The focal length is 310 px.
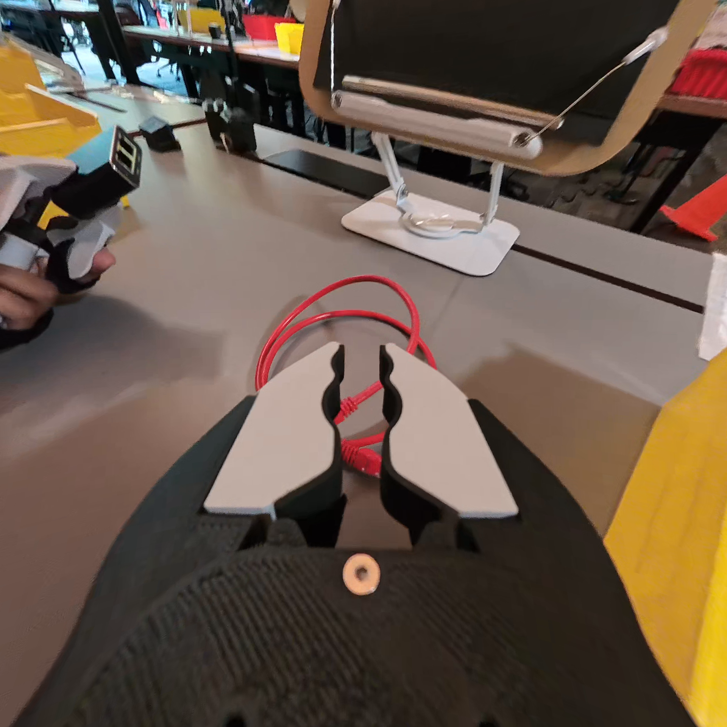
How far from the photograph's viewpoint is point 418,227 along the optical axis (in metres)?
0.42

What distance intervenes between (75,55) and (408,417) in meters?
5.42

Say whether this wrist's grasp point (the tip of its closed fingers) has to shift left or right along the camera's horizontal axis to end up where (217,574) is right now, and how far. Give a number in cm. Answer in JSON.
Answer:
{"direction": "left", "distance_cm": 2.4}

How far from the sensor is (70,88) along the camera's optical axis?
845mm

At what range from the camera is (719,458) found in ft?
0.43

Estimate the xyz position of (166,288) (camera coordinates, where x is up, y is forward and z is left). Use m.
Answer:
(0.080, 0.324, 0.210)

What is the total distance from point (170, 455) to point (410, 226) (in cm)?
38.9

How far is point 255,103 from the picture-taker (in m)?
0.57

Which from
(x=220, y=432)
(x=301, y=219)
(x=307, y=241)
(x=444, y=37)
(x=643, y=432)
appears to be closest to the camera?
(x=220, y=432)

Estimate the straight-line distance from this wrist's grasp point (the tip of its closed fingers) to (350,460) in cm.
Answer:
8.9

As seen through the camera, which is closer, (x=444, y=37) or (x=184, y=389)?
(x=184, y=389)

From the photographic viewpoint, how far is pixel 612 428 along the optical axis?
0.792 feet

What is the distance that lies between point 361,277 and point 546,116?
20.2 cm

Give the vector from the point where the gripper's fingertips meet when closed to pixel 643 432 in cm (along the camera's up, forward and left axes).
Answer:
(-6.2, 9.5, -22.1)

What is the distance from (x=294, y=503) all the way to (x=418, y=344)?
0.23m

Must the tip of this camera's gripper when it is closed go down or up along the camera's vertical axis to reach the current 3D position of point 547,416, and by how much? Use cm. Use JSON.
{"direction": "down", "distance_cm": 5.0}

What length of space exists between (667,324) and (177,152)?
0.82 metres

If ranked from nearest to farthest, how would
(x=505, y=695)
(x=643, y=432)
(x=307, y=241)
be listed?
(x=505, y=695)
(x=643, y=432)
(x=307, y=241)

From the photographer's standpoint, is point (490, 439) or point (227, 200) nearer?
point (490, 439)

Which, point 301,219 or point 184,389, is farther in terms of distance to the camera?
point 301,219

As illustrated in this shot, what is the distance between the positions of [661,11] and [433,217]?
0.845 ft

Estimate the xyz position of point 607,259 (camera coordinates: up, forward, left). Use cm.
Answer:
(14.1, 41.5, -33.2)

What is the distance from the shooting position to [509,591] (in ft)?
0.16

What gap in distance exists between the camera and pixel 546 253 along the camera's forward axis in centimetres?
41.6

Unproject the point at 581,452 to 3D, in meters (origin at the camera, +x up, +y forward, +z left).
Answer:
(-0.066, 0.227, -0.162)

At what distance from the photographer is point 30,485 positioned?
0.19 metres

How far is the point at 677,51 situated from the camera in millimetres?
212
